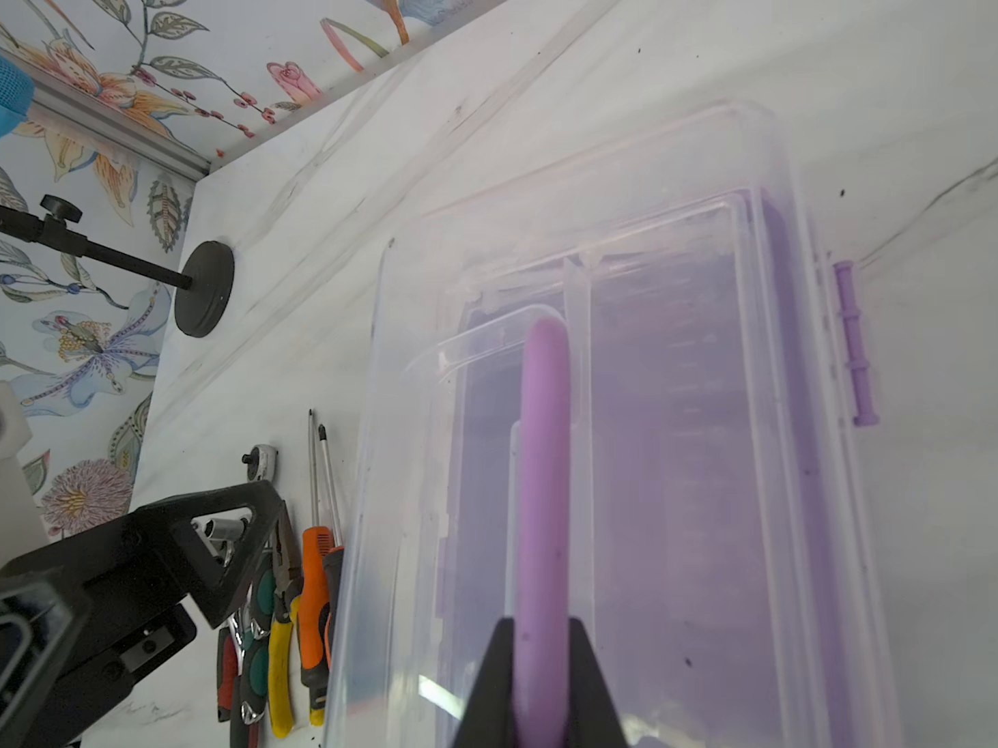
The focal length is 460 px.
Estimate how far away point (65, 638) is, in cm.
13.1
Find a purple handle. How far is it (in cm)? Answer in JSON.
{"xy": [540, 686], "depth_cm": 7.0}
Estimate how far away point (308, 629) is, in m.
0.316
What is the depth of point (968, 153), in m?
0.191
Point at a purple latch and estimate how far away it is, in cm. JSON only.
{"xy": [859, 365], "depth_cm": 19.5}
